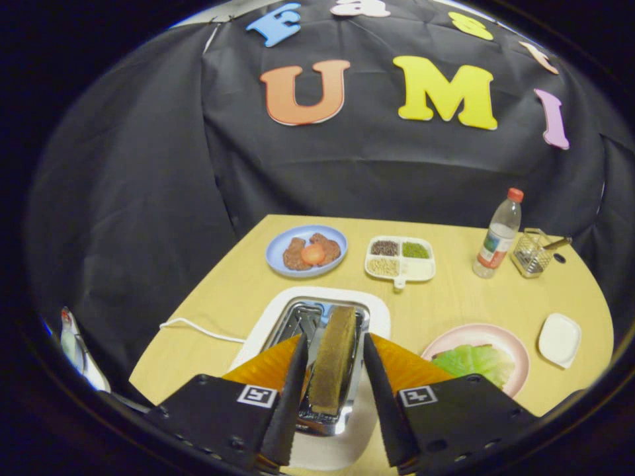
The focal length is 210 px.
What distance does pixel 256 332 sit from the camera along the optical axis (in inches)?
6.52

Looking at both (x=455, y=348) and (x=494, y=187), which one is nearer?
(x=455, y=348)

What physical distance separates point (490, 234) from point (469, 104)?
1.805 feet

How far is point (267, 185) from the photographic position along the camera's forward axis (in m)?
0.804

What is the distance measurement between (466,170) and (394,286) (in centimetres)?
55.2

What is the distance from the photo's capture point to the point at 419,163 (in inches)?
24.28

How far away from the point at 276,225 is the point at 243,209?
247 millimetres

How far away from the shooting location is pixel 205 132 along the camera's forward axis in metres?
0.693

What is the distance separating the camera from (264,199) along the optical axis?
2.753 ft

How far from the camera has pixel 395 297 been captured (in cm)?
37.8

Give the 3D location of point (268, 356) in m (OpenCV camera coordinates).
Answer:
(-0.031, 0.077, 0.103)

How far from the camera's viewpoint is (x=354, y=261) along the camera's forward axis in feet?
1.633

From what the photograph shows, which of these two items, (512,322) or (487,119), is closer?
(512,322)

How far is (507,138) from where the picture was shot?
1.430 feet

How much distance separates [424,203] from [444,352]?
1.988 ft

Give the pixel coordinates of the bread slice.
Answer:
(332, 357)

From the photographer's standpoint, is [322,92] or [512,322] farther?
[322,92]

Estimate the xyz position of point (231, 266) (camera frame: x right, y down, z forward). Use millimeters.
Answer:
(-232, 85, 531)
